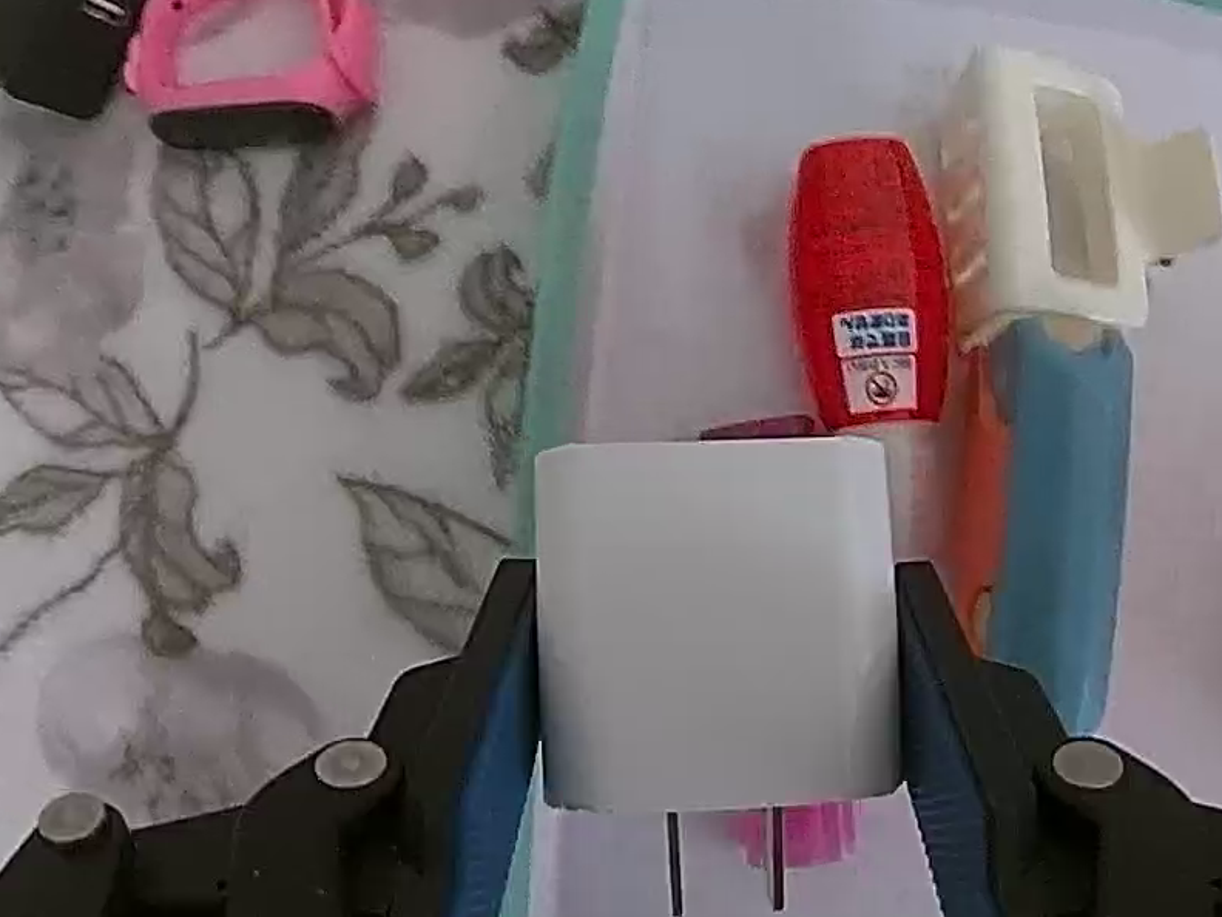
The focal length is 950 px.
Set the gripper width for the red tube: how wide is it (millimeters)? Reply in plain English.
That'd be about 28mm.
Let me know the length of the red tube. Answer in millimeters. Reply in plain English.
Maybe 51mm.
